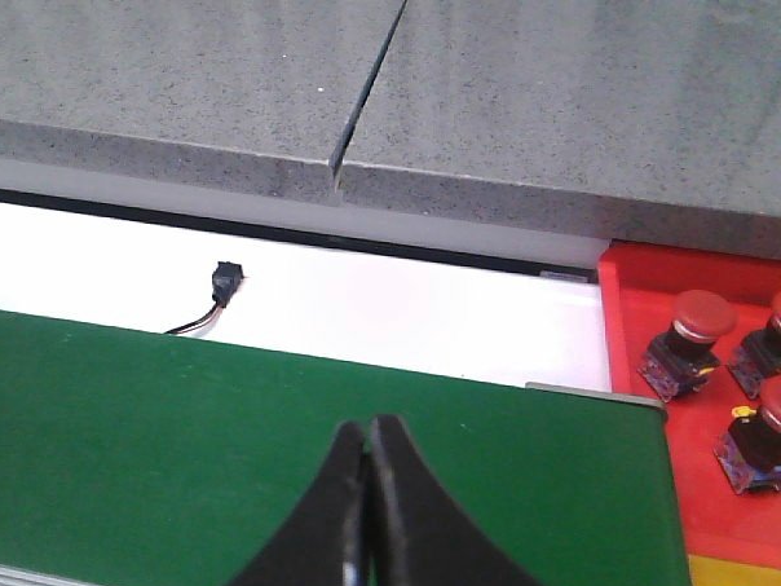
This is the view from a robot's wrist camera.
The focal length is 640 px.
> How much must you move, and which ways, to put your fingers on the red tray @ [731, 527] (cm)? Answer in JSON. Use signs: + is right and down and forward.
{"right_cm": 21.5, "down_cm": 19.2, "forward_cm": 21.4}
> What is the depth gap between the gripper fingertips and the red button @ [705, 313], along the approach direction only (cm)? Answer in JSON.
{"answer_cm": 27.4}
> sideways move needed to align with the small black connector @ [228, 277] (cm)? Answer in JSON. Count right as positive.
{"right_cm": -11.5}
